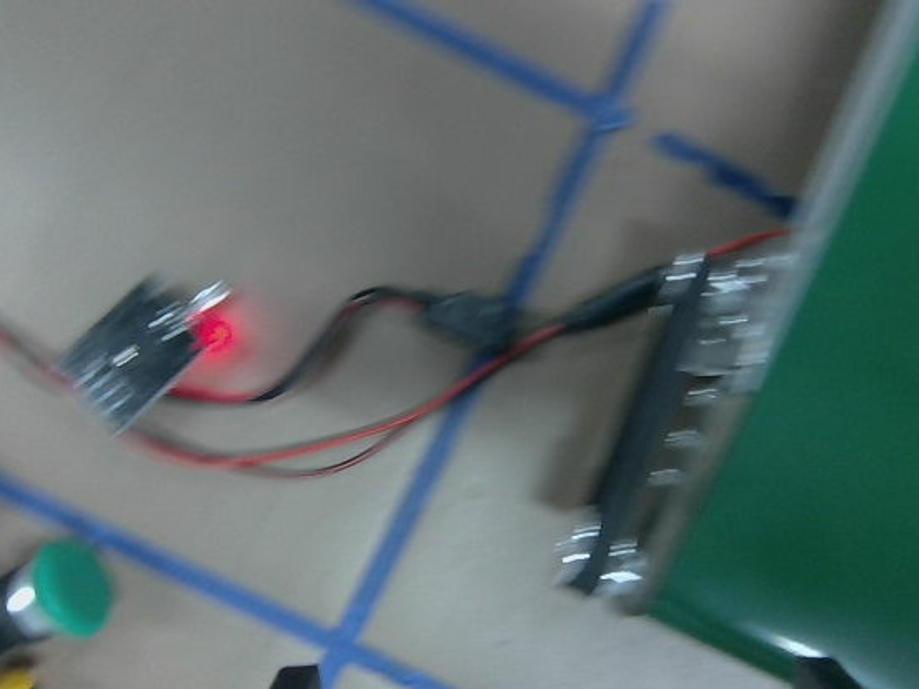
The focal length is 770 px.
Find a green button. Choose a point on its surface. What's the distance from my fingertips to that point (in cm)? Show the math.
Where the fingertips would meet: pixel (550, 679), depth ≈ 16.0 cm
Green button: pixel (74, 586), depth ≈ 28.7 cm
Ahead = object depth - fingertip depth = 28.7 - 16.0 = 12.7 cm
Right of the fingertips ≈ -16.7 cm
Down from the fingertips ≈ 1.1 cm
Total distance = sqrt(ahead^2 + right^2 + down^2) = sqrt(12.7^2 + (-16.7)^2 + 1.1^2) = 21.0 cm
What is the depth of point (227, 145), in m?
0.297
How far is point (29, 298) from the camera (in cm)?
30.0
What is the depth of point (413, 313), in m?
0.303
